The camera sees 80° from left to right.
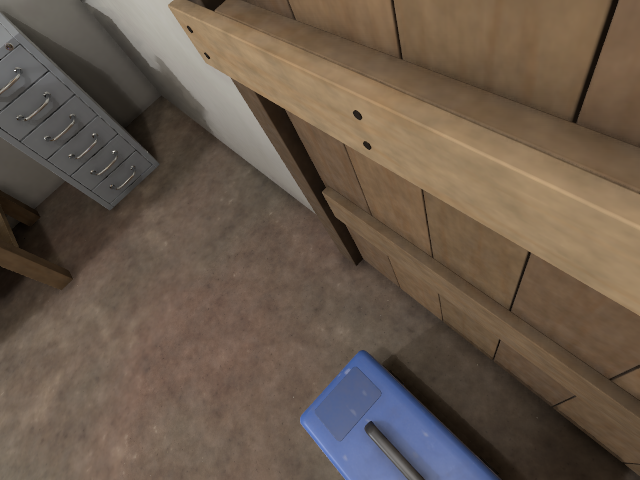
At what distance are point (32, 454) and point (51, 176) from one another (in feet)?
3.788

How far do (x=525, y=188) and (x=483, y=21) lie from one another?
0.104 metres

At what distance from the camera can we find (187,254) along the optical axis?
1.348 metres

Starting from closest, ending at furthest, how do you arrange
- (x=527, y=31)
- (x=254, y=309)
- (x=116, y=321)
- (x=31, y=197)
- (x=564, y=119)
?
(x=527, y=31)
(x=564, y=119)
(x=254, y=309)
(x=116, y=321)
(x=31, y=197)

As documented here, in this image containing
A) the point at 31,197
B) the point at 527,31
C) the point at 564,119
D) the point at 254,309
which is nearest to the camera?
the point at 527,31

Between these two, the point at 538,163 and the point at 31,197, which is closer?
the point at 538,163

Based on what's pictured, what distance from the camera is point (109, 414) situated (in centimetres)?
115.4

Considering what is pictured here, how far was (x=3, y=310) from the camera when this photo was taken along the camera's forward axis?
59.73 inches

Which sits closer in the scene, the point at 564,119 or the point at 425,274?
the point at 564,119

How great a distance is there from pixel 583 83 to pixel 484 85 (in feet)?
0.218

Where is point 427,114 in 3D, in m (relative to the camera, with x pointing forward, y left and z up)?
(0.277, -0.077, 0.090)

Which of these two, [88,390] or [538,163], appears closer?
[538,163]

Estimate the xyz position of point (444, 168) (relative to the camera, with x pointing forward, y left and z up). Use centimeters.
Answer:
(29.6, -9.6, 5.5)

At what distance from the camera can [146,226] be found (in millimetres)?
1480

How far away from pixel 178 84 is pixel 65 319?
0.930 metres

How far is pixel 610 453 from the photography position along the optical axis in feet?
2.491

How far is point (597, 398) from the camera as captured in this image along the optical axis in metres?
0.515

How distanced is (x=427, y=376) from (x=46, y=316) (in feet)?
4.496

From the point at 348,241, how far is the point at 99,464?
94.8 cm

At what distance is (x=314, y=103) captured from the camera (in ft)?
1.263

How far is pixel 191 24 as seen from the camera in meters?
0.480

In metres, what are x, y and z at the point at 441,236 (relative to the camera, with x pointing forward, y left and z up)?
(0.541, -0.171, 0.005)

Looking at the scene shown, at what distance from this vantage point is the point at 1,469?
1184 millimetres
